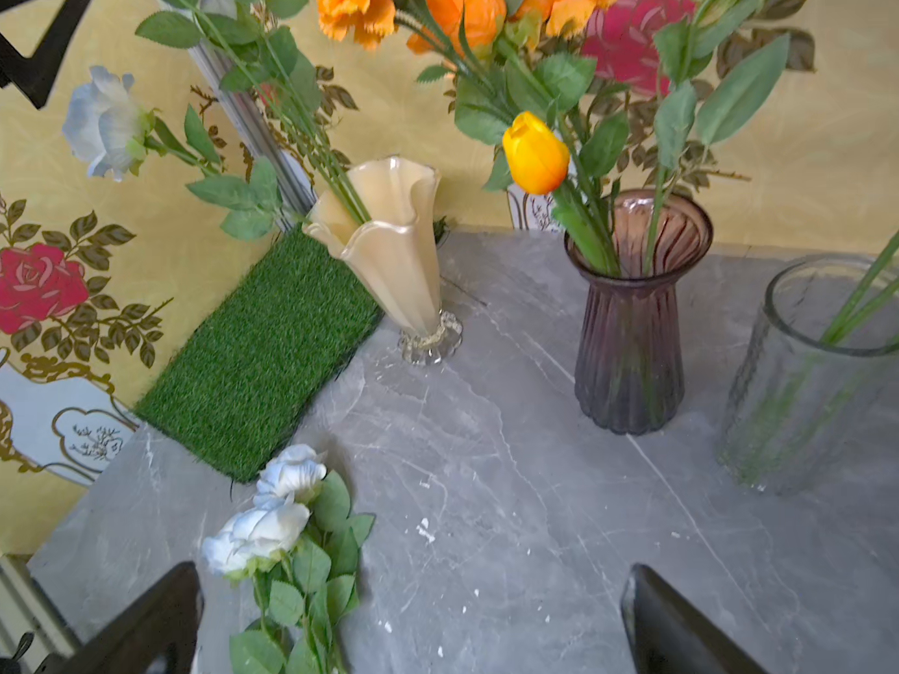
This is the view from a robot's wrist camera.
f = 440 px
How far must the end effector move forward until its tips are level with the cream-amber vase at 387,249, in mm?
355 mm
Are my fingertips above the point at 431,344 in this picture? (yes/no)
no
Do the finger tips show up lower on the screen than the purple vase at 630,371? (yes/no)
yes
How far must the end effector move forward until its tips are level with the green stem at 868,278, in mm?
184 mm
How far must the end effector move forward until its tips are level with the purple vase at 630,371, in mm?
262 mm
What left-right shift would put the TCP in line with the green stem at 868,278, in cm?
right: 27.1 cm
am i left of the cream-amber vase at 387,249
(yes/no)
no
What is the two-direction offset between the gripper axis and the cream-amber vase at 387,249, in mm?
left: 19 mm / down: 32 mm
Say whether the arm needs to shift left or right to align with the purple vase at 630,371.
right
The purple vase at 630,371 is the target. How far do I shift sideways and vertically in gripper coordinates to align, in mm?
right: 191 mm / down: 104 mm
